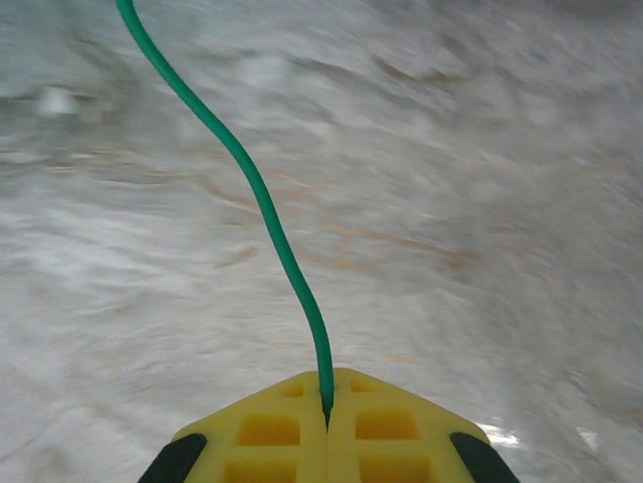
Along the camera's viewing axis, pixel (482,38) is 16.3 cm out.
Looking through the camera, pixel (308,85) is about 18.5 cm away.
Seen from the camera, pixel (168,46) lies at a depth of 20.6 cm.
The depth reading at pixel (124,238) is 21.6 cm.
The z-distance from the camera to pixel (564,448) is 15.8 cm.
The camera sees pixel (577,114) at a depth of 15.4 cm.
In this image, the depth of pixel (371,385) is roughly 8.2 cm.
